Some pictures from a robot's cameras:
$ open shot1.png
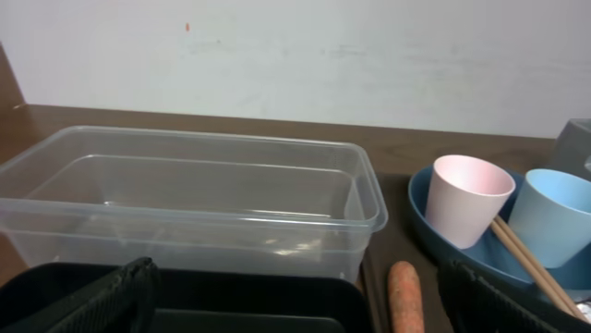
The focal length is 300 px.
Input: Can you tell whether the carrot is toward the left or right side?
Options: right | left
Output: right
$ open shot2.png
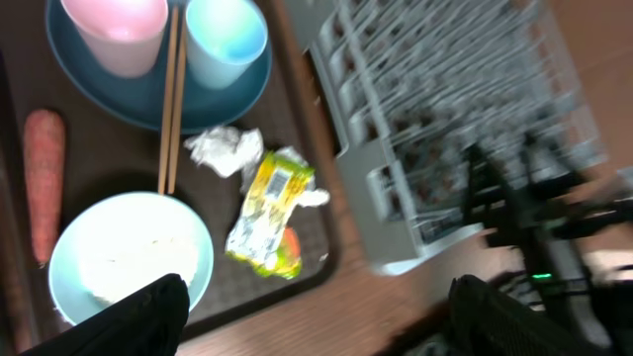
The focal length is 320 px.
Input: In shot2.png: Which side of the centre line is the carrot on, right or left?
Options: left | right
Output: left
